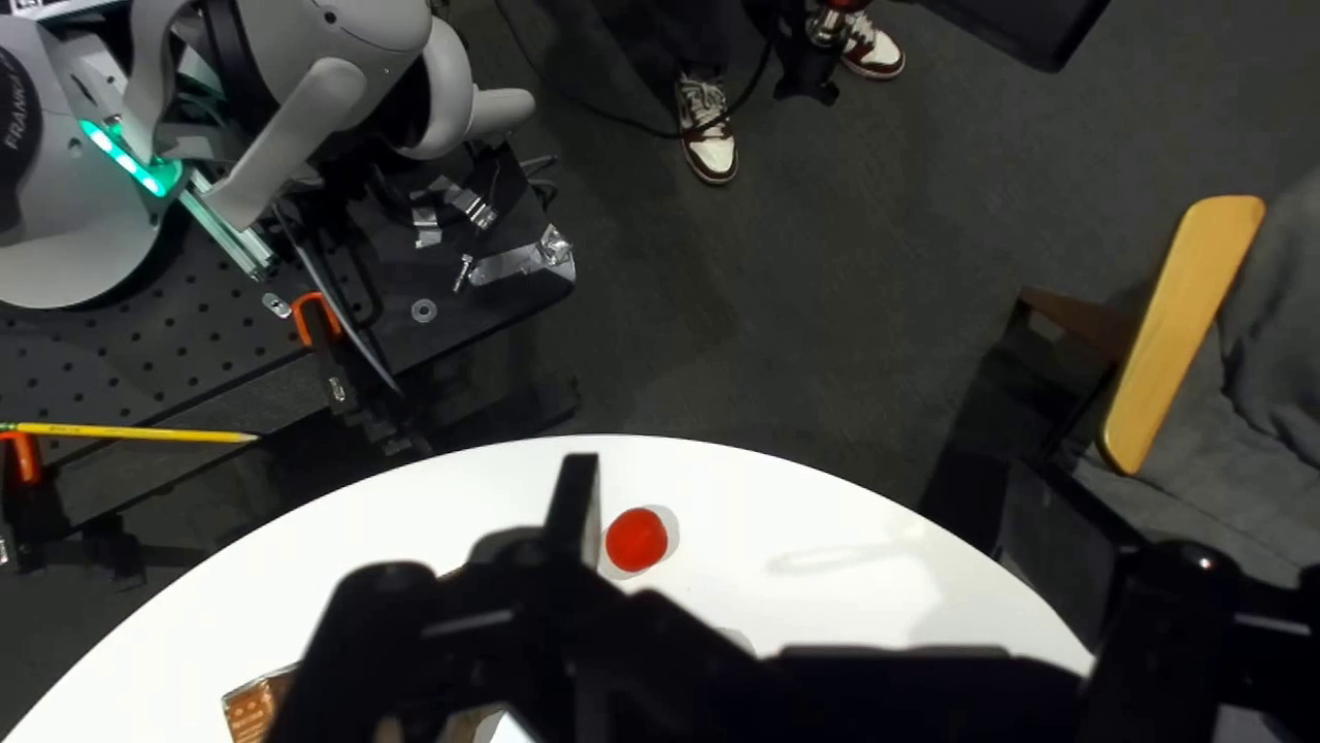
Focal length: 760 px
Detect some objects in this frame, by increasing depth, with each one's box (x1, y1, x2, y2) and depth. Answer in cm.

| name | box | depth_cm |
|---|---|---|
| brown snack package | [222, 664, 298, 743] | 50.4 |
| orange clamp | [0, 431, 41, 486] | 52.7 |
| red ball | [605, 508, 668, 573] | 55.6 |
| gray armchair | [1023, 171, 1320, 585] | 95.2 |
| white brown sneaker | [675, 72, 738, 185] | 142.8 |
| white brown sneaker | [842, 11, 905, 79] | 150.6 |

